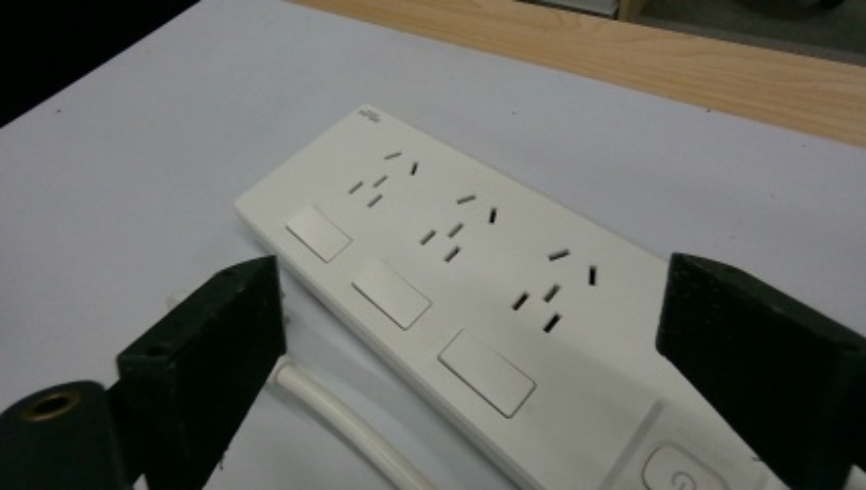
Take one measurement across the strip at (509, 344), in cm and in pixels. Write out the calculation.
Actual size: about 8.6 cm
Edges: (446, 413), (613, 233)
Size in the image = sqrt((613 - 446)^2 + (413 - 233)^2) = 246 px
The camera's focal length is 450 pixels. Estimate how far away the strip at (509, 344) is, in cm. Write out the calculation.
Distance from the camera = focal length * actual size / size in the image = 450 * 8.6 / 246 = 15.7 cm
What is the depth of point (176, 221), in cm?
23.4
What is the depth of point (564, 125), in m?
0.23
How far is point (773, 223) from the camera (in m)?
0.18
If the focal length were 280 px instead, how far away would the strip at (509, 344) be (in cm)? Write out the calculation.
Distance from the camera = focal length * actual size / size in the image = 280 * 8.6 / 246 = 9.8 cm
